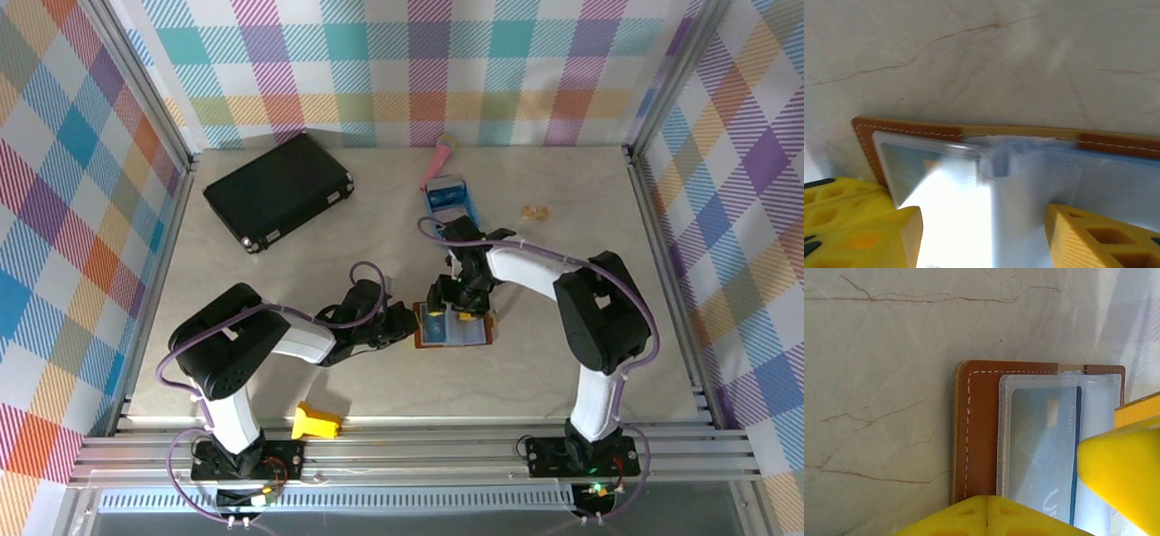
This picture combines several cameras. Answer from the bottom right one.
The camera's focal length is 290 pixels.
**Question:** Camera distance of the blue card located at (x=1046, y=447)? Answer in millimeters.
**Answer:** It's roughly 113 millimeters from the lens.

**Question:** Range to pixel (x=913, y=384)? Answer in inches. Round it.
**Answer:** Maybe 3 inches.

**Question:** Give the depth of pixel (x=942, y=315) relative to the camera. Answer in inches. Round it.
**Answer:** Maybe 3 inches.

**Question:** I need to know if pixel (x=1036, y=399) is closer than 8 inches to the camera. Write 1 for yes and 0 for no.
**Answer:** 1

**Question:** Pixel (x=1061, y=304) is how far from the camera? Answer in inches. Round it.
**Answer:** The depth is 5 inches.

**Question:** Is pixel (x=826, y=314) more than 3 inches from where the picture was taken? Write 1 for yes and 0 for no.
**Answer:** 0

